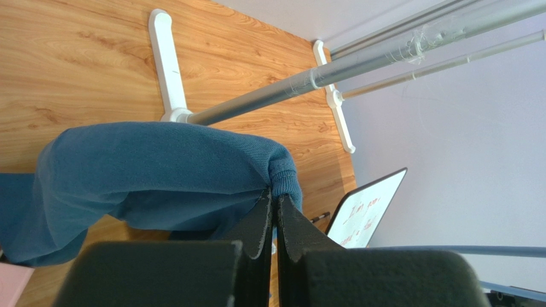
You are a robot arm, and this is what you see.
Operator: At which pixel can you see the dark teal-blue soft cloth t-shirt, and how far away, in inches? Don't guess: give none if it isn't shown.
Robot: (160,166), 6 inches
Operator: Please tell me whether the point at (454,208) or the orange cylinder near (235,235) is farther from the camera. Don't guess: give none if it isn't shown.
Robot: none
